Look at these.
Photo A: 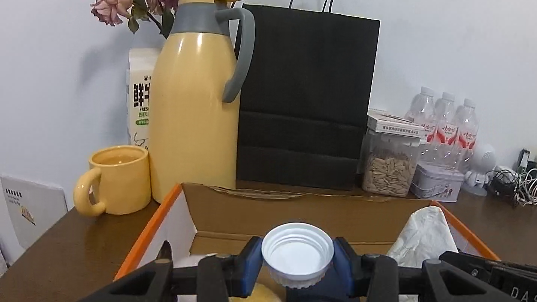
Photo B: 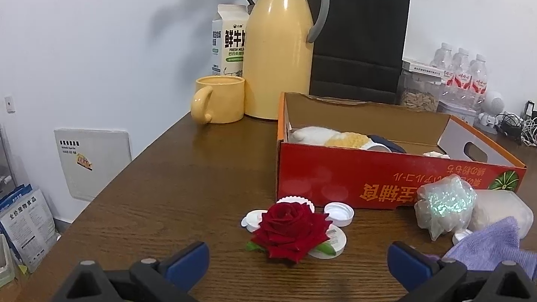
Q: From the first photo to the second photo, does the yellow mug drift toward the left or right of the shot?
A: right
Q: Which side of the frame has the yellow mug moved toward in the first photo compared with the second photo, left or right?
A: left
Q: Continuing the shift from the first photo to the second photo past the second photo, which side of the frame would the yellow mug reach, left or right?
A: right
